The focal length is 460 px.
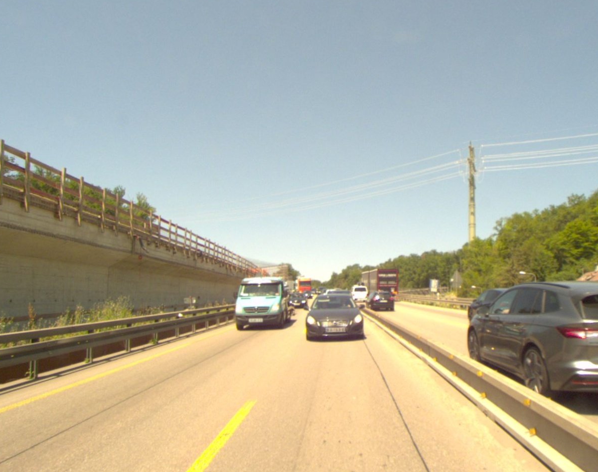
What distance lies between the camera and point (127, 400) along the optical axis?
7373 millimetres

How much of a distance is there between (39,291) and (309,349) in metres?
9.74

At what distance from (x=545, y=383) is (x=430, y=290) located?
4098 centimetres

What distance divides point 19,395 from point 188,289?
24.4 meters

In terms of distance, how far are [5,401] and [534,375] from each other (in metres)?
8.30

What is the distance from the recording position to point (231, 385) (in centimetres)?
826

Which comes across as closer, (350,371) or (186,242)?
(350,371)

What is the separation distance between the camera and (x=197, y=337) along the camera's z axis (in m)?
17.4

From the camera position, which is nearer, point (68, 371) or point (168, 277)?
point (68, 371)

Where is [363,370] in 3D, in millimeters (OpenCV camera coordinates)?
(1379, 2833, 9241)

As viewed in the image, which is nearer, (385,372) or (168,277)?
(385,372)

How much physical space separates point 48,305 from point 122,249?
159 inches

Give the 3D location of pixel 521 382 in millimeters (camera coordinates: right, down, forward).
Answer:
(3127, 2037, 5893)

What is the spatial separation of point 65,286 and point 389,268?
1612 inches

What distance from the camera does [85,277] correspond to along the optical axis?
19.1 metres

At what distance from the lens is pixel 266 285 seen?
69.2 ft

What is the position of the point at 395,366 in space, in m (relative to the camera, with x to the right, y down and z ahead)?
(2.11, 2.83, 9.45)

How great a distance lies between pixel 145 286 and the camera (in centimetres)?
2497

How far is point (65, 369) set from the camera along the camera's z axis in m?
11.3

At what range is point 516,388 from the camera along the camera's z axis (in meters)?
6.34

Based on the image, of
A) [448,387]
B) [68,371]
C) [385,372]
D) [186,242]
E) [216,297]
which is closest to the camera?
[448,387]

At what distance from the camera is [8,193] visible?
13575 mm

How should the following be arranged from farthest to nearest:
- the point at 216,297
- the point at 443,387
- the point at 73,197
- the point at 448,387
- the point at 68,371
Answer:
the point at 216,297 > the point at 73,197 > the point at 68,371 > the point at 443,387 > the point at 448,387
